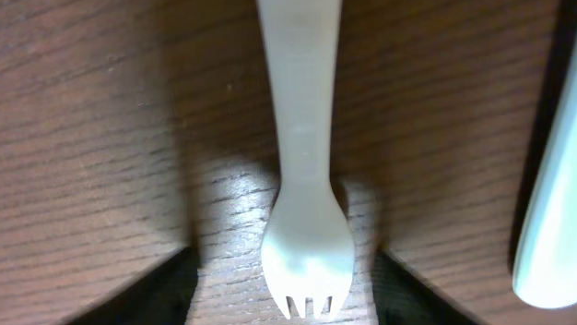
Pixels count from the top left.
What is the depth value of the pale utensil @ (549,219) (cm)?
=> Roughly 8.0 cm
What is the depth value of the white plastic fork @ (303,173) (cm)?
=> Roughly 7.6 cm
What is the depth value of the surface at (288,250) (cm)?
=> Roughly 8.0 cm
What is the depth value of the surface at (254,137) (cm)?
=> Roughly 7.9 cm
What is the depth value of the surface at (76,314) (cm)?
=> Roughly 11.1 cm
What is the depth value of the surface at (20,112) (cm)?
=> Roughly 7.7 cm
